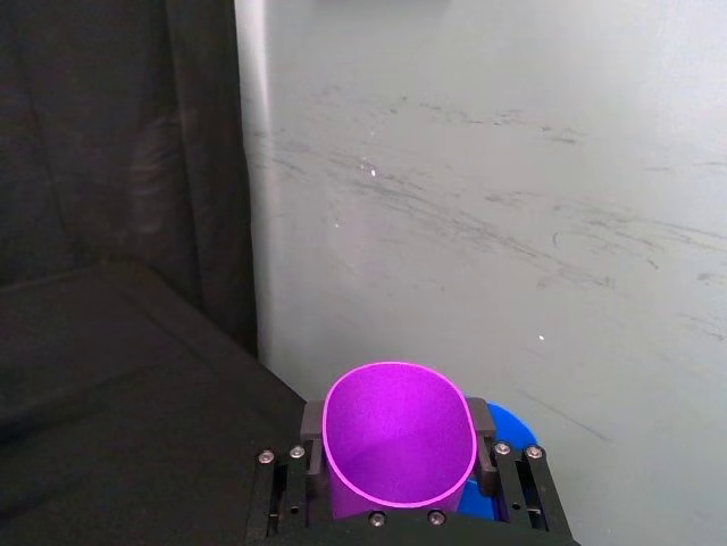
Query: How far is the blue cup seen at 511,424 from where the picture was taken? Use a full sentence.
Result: Along the camera's viewing axis, the blue cup seen at 511,424 is 9.4 inches out.
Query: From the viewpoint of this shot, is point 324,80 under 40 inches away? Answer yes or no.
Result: Yes.
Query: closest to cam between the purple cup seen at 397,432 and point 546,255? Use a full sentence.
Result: For the purple cup seen at 397,432 versus point 546,255, closer to the camera is the purple cup seen at 397,432.
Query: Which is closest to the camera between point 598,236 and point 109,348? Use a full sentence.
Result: Checking point 598,236 against point 109,348, the one with less depth is point 598,236.
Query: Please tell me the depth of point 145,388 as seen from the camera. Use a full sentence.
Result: Point 145,388 lies at roughly 19.4 inches from the camera.
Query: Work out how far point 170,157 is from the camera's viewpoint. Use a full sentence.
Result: Point 170,157 has a depth from the camera of 29.8 inches.
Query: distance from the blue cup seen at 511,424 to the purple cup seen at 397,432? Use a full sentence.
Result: Between the blue cup seen at 511,424 and the purple cup seen at 397,432, the distance is 3.8 inches.
